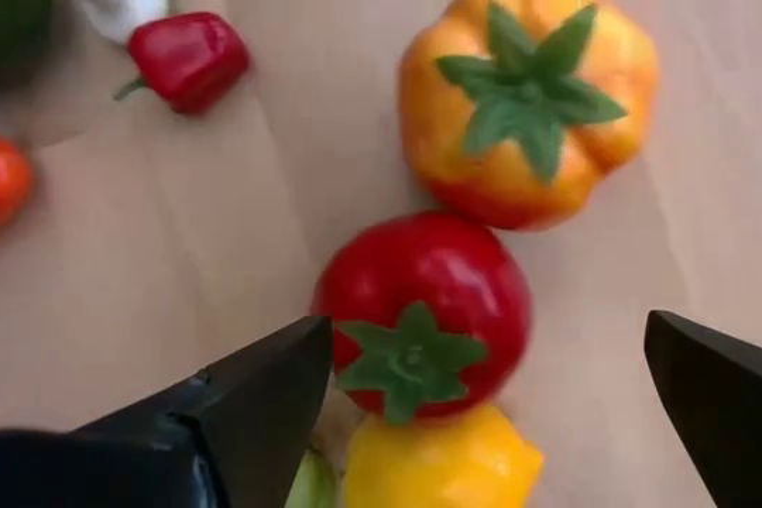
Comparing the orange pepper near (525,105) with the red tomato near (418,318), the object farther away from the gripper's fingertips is the orange pepper.
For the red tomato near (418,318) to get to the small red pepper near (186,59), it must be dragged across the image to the left.
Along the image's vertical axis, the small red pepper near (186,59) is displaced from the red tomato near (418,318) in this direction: up.
